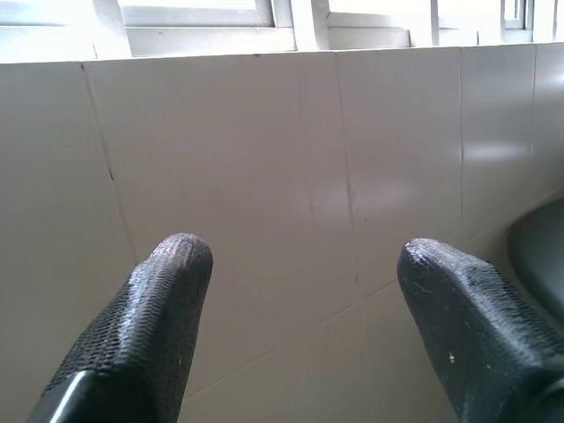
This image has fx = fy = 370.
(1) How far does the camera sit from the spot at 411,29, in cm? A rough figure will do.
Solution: 48
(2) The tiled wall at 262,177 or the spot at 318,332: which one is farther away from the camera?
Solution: spot at 318,332
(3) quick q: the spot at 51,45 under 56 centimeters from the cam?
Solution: Yes
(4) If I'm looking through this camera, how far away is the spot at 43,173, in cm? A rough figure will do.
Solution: 20
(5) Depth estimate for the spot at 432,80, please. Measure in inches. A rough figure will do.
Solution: 15
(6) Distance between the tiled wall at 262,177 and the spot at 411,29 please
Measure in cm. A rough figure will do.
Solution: 35
